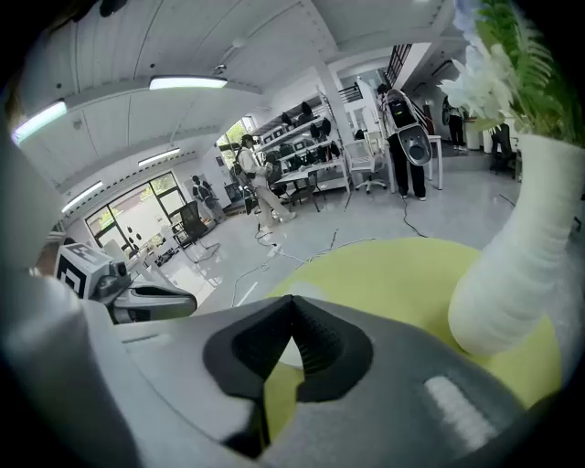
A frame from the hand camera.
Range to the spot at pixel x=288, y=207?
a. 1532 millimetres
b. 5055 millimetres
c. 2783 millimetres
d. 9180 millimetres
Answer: c
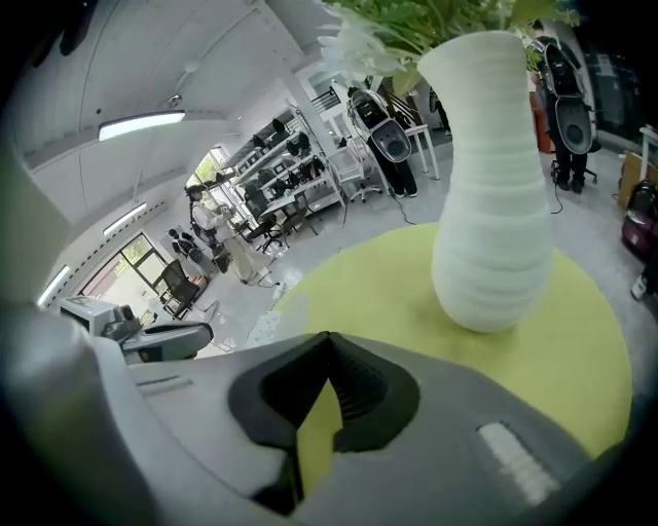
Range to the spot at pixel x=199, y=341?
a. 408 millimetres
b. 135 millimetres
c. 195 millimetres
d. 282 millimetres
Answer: b
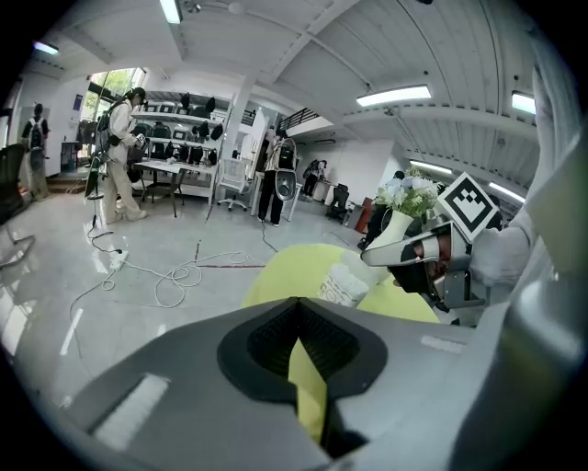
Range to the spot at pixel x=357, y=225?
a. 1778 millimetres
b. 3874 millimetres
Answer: b
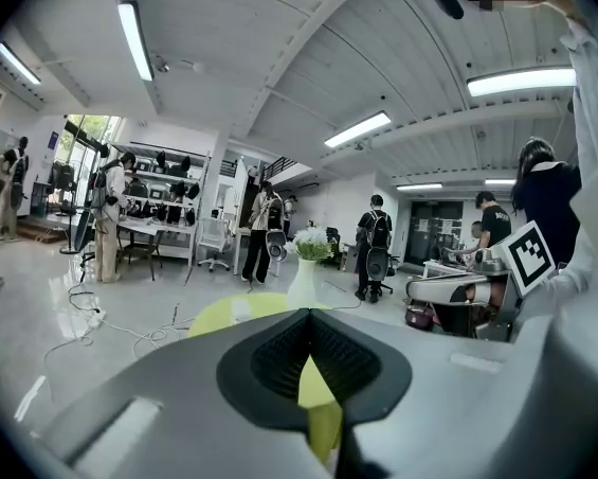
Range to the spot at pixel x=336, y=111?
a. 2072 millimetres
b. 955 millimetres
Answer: a
